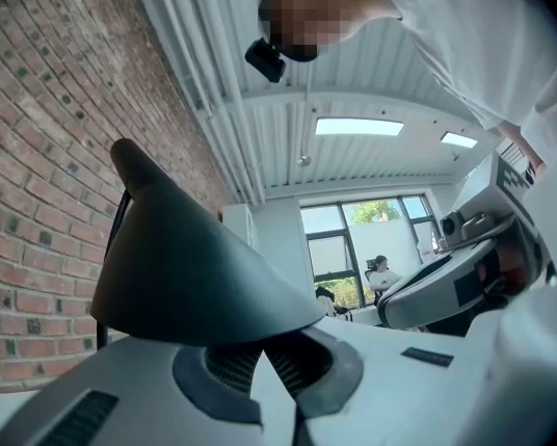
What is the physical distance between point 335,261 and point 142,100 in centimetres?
332.3

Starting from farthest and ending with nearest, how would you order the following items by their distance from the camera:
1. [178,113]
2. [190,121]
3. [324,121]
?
[324,121] > [190,121] > [178,113]

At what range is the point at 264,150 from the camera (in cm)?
225.3

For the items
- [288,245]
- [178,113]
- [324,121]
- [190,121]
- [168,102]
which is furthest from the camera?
[288,245]

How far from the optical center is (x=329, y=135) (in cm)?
216.1

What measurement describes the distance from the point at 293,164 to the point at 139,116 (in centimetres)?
240.1

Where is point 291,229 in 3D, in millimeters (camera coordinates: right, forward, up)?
(244, 2925, -116)

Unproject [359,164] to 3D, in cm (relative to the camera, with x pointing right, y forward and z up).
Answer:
(156.6, 281.2, 112.0)

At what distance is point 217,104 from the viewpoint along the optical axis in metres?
1.15

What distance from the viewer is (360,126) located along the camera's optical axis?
1569mm

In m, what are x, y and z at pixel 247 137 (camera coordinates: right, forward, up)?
(-0.322, 1.586, 0.946)

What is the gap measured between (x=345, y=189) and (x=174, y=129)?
3.17m

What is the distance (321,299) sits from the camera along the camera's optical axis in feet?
8.22

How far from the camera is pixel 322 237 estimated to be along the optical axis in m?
3.11

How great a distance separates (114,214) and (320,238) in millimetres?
3083

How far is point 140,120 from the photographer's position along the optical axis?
532 mm

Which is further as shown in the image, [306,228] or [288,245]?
[306,228]

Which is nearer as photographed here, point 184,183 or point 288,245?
point 184,183

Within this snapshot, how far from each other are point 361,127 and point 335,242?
212.0 cm

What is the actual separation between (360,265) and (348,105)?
269.1 centimetres

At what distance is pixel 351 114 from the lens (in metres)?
1.82

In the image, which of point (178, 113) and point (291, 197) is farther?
point (291, 197)

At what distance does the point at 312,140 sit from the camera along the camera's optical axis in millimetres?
2218
